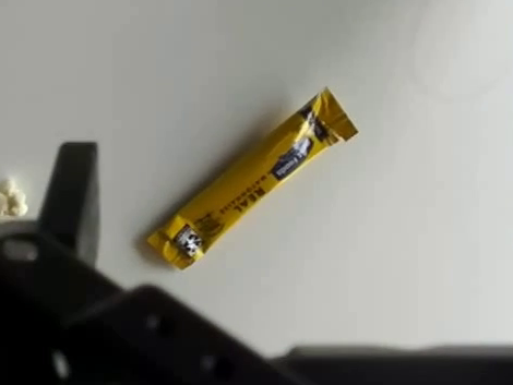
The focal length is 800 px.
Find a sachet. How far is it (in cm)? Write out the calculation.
Position in the image: (252, 181)
Opposite edges: (157, 256), (343, 107)
Size in pixels = √((343 − 157)² + (256 − 107)²) = 238 px
True size ≈ 11.0 cm
Depth = focal length × true size / size in pixels = 800 × 11.0 / 238 = 37.0 cm
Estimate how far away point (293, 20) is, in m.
0.361
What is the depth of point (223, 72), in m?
0.358
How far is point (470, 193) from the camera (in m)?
0.438
